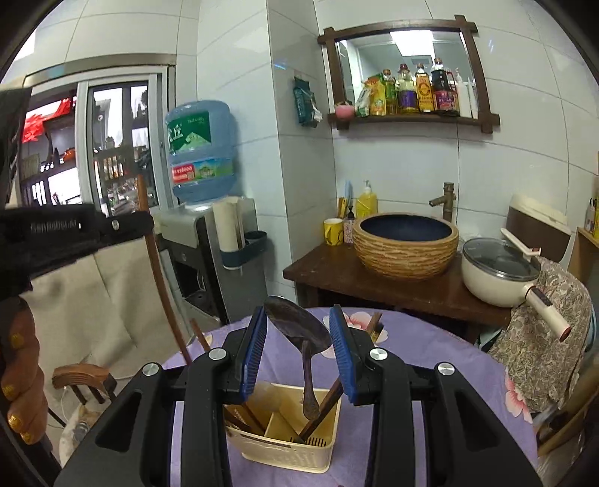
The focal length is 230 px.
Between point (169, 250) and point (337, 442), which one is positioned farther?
point (169, 250)

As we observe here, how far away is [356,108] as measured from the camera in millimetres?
826

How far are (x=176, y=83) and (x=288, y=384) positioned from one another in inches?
49.85

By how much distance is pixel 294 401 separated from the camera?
23.0 cm

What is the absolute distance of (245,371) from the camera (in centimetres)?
7.4

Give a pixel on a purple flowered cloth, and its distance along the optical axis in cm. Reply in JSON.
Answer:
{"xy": [430, 348], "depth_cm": 40.4}

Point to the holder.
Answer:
(288, 454)

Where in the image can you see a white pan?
[498,273]

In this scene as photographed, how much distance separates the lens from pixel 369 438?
25.8cm

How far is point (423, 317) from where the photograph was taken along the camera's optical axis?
0.593m

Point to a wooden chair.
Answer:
[82, 378]

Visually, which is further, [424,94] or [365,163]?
[365,163]

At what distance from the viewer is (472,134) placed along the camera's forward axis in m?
0.646

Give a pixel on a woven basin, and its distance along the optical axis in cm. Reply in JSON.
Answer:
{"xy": [406, 244], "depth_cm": 59.4}

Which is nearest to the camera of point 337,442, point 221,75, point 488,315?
point 337,442

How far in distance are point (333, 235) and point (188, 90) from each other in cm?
102.9

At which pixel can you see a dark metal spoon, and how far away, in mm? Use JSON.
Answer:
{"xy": [297, 328], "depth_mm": 120}

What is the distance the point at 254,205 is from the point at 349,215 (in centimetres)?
42.1

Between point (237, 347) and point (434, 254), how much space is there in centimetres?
64.2

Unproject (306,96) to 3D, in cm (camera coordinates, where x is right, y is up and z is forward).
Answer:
(3.0, 60.2, 73.7)

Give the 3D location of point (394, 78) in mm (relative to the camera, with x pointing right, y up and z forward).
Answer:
(398, 726, 693)

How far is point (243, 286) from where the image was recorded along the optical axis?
92.4cm

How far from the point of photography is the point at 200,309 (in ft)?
2.988
